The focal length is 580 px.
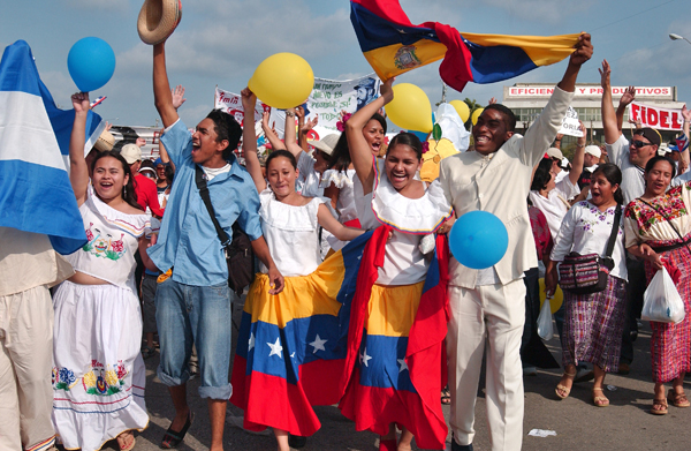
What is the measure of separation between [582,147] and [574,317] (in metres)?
2.37

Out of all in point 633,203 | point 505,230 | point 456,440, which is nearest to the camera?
point 505,230

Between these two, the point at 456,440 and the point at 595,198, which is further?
the point at 595,198

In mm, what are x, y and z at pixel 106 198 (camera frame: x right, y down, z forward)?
(-1656, -184, 3988)

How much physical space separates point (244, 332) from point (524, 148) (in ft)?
7.40

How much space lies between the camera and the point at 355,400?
3725 millimetres

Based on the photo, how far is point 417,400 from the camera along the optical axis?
3561 mm

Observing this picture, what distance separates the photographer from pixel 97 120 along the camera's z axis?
13.5 feet

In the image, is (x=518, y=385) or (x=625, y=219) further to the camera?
(x=625, y=219)

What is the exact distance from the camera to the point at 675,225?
4.98 metres

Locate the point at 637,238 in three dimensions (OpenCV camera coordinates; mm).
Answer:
(2564, 111, 5055)

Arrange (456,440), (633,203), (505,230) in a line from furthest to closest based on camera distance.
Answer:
(633,203) > (456,440) > (505,230)

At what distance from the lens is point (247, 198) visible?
3.83 meters

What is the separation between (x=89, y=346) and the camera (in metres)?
3.80

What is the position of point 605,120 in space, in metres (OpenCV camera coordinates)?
(2.53, -1.02, 5.61)

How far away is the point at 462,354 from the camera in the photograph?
12.1ft

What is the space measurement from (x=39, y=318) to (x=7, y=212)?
64 centimetres

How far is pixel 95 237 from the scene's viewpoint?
12.6 feet

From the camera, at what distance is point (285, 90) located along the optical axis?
3.93 meters

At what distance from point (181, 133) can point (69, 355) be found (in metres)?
1.63

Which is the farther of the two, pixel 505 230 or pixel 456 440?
pixel 456 440

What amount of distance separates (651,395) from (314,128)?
4.79 meters

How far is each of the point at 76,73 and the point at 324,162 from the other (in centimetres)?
237
